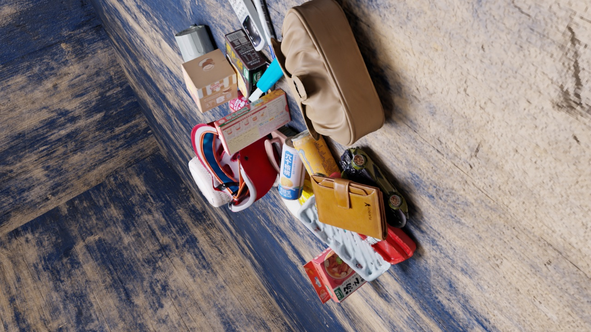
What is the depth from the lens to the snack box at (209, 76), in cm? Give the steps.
Edge pixels: (199, 56), (221, 104)
Physical span across the view ≈ 11.6 cm
Span in pixels = √((221 - 199)² + (104 - 56)²) = 53 px
Focal length ≈ 420 px
Distance from the camera = focal length × physical span / span in pixels = 420 × 11.6 / 53 = 91.9 cm
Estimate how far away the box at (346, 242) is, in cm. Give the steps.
Edge pixels: (296, 200), (380, 275)
Physical span across the view ≈ 21.1 cm
Span in pixels = √((380 - 296)² + (275 - 200)²) = 113 px
Distance from the camera = focal length × physical span / span in pixels = 420 × 21.1 / 113 = 78.4 cm
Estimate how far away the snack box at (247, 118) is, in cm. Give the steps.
Edge pixels: (220, 139), (287, 103)
Physical span across the view ≈ 15.6 cm
Span in pixels = √((287 - 220)² + (139 - 103)²) = 76 px
Distance from the camera = focal length × physical span / span in pixels = 420 × 15.6 / 76 = 86.2 cm
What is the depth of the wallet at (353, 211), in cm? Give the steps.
Edge pixels: (310, 176), (386, 237)
Physical span across the view ≈ 16.3 cm
Span in pixels = √((386 - 310)² + (237 - 176)²) = 97 px
Distance from the camera = focal length × physical span / span in pixels = 420 × 16.3 / 97 = 70.6 cm
